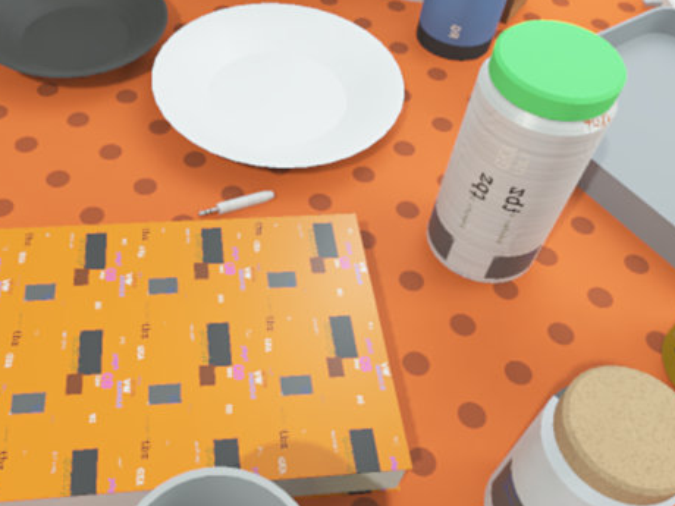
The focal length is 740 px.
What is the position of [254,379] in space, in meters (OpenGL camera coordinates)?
(-0.044, -0.067, -0.384)

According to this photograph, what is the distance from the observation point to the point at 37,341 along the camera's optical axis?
1.250ft

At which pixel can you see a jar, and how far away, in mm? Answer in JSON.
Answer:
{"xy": [523, 147], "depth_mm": 388}

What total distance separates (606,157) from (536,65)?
0.215 meters

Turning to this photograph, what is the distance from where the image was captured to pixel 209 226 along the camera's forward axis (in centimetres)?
44.4

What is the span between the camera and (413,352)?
44.4 cm

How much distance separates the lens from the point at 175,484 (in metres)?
0.264

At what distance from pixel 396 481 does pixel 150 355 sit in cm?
14.5

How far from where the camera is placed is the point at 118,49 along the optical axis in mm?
579

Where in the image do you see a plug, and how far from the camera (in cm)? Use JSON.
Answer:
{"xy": [239, 203], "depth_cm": 49.1}

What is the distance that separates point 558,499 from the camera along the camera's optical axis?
0.316 m

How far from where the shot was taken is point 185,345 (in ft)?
1.284

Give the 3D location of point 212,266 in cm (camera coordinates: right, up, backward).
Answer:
(-7.4, -0.8, -42.6)

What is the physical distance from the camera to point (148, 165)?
20.13 inches
